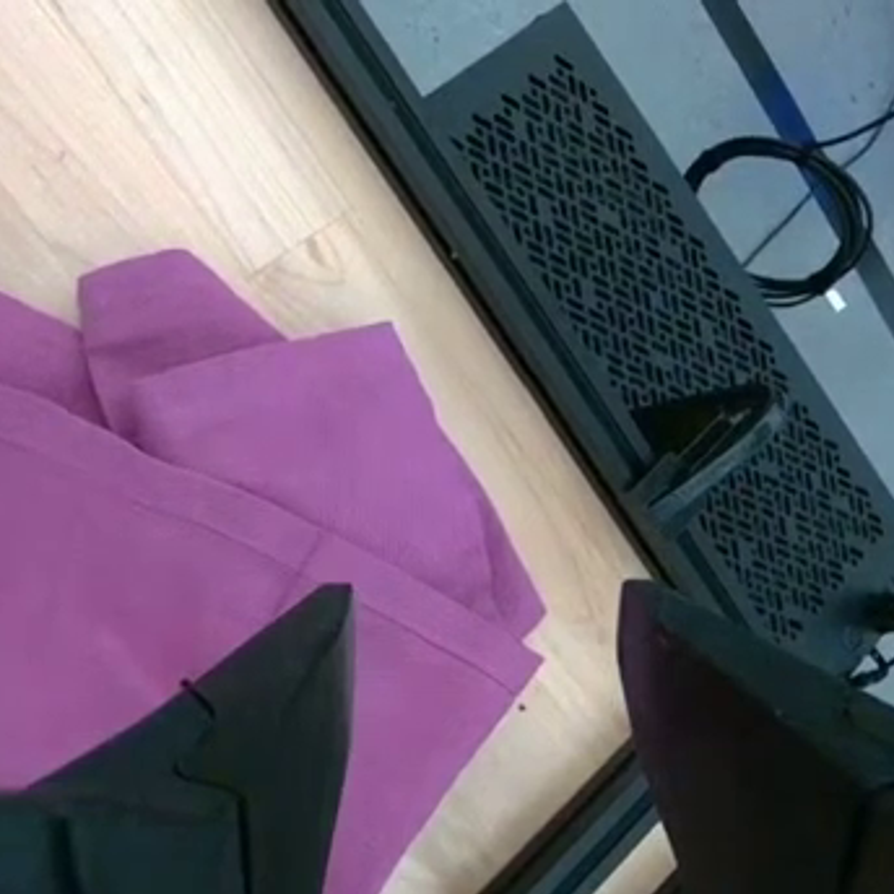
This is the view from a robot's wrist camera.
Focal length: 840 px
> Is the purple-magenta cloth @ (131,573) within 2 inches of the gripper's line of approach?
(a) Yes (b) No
(b) No
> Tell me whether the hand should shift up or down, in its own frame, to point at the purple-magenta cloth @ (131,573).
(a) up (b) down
(b) down
